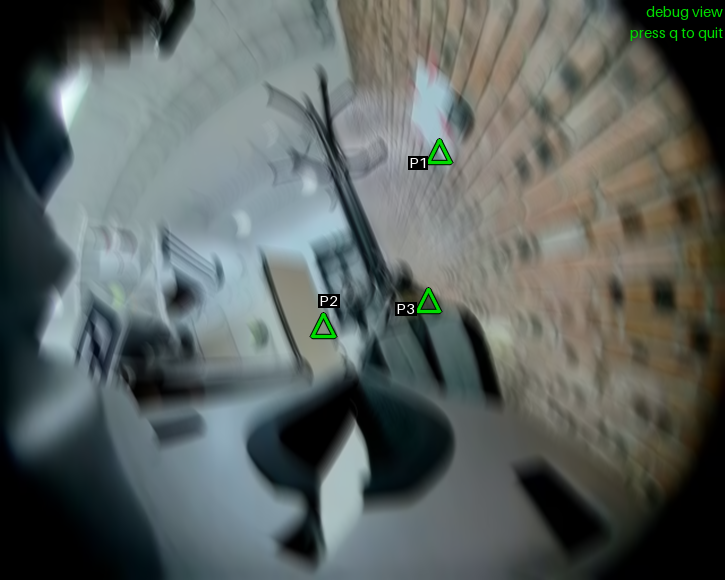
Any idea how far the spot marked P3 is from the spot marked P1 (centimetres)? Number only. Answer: 58.6
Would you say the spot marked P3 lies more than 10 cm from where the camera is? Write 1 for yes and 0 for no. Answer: 1
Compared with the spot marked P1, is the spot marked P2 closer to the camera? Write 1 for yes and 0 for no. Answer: 0
